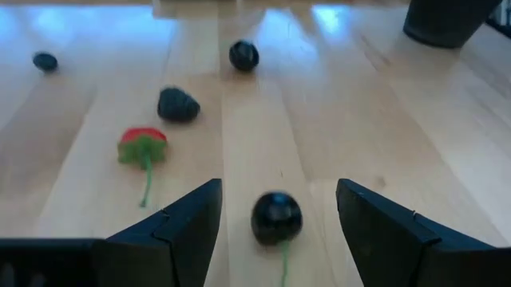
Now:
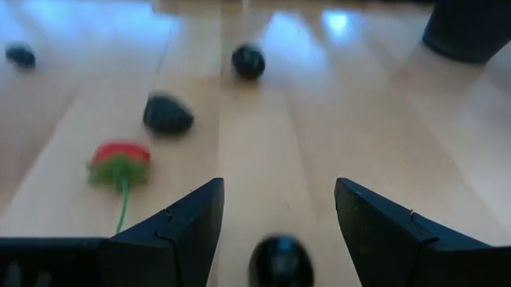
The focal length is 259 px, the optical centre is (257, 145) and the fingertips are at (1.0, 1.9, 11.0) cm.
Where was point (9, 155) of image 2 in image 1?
[49, 142]
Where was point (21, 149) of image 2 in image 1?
[58, 138]
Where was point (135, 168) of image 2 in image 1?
[155, 148]
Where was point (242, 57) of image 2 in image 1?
[238, 52]
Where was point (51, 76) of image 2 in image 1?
[72, 77]
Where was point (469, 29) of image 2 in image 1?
[442, 18]
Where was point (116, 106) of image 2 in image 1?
[132, 99]
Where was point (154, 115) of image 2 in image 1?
[166, 106]
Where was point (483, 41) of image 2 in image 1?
[456, 28]
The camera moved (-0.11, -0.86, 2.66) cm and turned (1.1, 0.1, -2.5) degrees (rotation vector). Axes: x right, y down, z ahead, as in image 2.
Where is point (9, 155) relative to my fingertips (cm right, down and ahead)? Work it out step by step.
In image 1: (49, 142)
Lens distortion: small
Without the rotation = (49, 142) rotated by (-1.1, -0.1, 2.5) degrees = (49, 138)
Disparity in x = 49 - 9 = 40 px
Pixels from centre = 49 - 257 = -208 px
Depth = (focal length · move right - pixels from centre · move ahead) / disparity = (259 · (-0.11) - (-208) · 2.66) / 40 = (-28.49 - (-553.28)) / 40 = 524.79 / 40 = 13.1 cm
Right of the camera ≈ -12.7 cm
Down from the camera ≈ 0.5 cm
From the fingertips = (right, down, depth) - fingertips = (-12.7, 0.5, 13.1) - (1.0, 1.9, 11.0) = (-13.7, -1.4, 2.1) cm
Is that point where the fingertips would close? no
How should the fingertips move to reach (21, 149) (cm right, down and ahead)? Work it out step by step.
In image 1: (58, 138)
Lens distortion: small
Without the rotation = (58, 138) rotated by (-1.1, -0.1, 2.5) degrees = (58, 134)
Disparity in x = 58 - 21 = 37 px
Pixels from centre = 58 - 257 = -199 px
Depth = (focal length · move right - pixels from centre · move ahead) / disparity = (259 · (-0.11) - (-199) · 2.66) / 37 = (-28.49 - (-529.34)) / 37 = 500.85 / 37 = 13.5 cm
Right of the camera ≈ -12.5 cm
Down from the camera ≈ 0.2 cm
From the fingertips = (right, down, depth) - fingertips = (-12.5, 0.2, 13.5) - (1.0, 1.9, 11.0) = (-13.5, -1.7, 2.5) cm
Is that point where the fingertips would close? no
